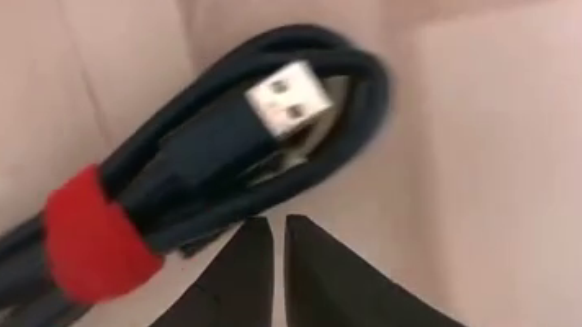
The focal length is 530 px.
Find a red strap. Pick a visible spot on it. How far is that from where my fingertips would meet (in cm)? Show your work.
Where the fingertips would meet: at (280, 237), depth: about 10.9 cm
Red strap: at (105, 264), depth: about 11.1 cm
Ahead = object depth - fingertip depth = 11.1 - 10.9 = 0.2 cm
Right of the fingertips: about -3.6 cm
Down from the fingertips: about 0.6 cm
Total distance = sqrt(ahead^2 + right^2 + down^2) = sqrt(0.2^2 + (-3.6)^2 + 0.6^2) = 3.7 cm
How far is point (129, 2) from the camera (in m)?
0.127
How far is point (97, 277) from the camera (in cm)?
11.2
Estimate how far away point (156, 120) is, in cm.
11.5
